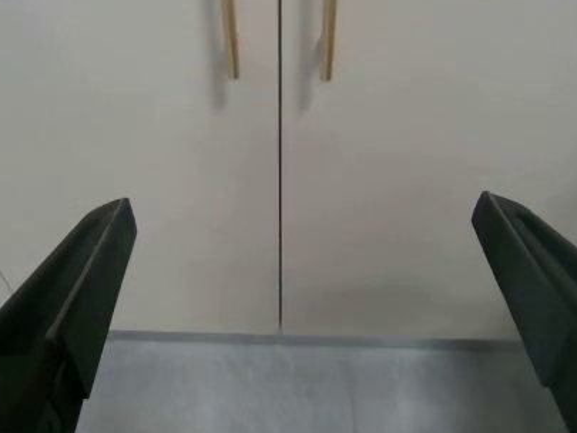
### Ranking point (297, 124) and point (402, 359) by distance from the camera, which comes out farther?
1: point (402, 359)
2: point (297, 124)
1: point (402, 359)

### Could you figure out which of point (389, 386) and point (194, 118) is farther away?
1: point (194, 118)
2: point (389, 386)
2: point (389, 386)

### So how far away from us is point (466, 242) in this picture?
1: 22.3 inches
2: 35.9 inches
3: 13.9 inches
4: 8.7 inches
1: 22.3 inches

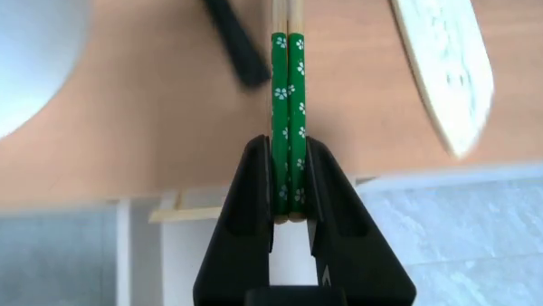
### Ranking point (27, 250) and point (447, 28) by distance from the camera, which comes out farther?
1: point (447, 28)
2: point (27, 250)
2: point (27, 250)

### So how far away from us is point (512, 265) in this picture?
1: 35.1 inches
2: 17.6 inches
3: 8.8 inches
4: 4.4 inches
1: 35.1 inches

